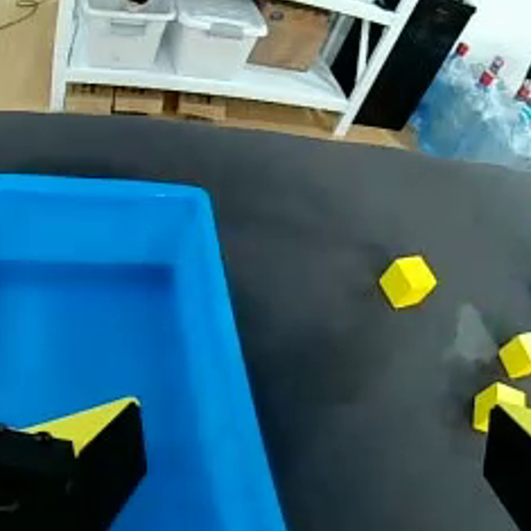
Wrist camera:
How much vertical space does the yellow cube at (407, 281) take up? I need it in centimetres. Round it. 3 cm
